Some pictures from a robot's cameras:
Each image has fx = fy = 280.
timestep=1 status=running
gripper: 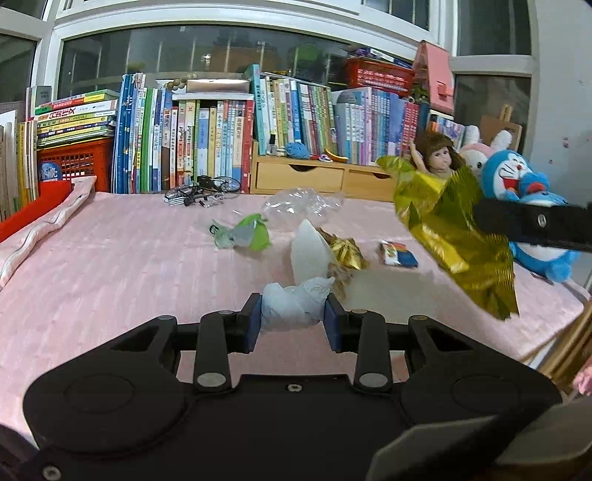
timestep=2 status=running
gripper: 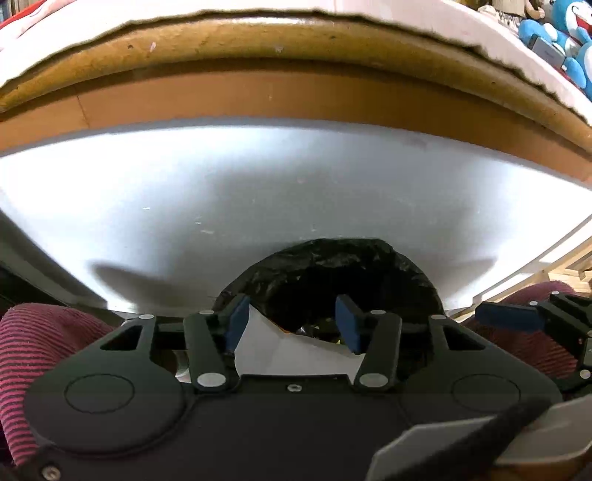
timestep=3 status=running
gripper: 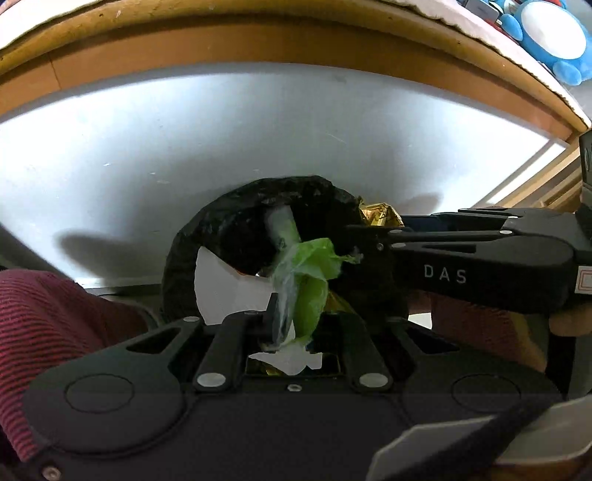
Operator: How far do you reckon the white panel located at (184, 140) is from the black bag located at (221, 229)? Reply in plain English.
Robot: About 0.123 m apart.
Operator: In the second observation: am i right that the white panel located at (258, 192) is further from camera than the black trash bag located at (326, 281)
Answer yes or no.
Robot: no
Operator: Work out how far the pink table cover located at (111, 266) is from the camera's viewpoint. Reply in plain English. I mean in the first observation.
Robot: Around 0.297 m.
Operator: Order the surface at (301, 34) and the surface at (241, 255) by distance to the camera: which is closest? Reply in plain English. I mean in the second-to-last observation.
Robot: The surface at (301, 34) is closest.
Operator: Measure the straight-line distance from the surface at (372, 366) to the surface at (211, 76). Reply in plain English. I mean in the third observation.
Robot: approx 0.228 m
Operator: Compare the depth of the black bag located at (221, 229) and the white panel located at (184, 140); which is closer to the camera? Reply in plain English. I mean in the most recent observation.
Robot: Pretty sure it's the white panel.
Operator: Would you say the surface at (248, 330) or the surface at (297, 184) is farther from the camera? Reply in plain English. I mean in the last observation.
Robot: It's the surface at (297, 184).
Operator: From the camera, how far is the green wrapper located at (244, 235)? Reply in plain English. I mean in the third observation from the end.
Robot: Estimated at 0.332 m.
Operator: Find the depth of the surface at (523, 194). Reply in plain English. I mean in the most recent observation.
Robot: Roughly 0.458 m.
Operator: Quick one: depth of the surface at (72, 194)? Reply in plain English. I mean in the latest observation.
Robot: I'd estimate 0.270 m.
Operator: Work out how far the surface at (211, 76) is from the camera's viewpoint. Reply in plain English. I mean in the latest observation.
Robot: Close to 0.195 m.
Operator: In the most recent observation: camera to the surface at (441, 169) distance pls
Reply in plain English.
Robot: Its depth is about 0.391 m.
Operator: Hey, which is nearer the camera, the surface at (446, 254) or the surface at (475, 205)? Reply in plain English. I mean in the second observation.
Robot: The surface at (475, 205) is the nearer one.
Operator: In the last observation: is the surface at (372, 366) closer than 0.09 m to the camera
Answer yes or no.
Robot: yes
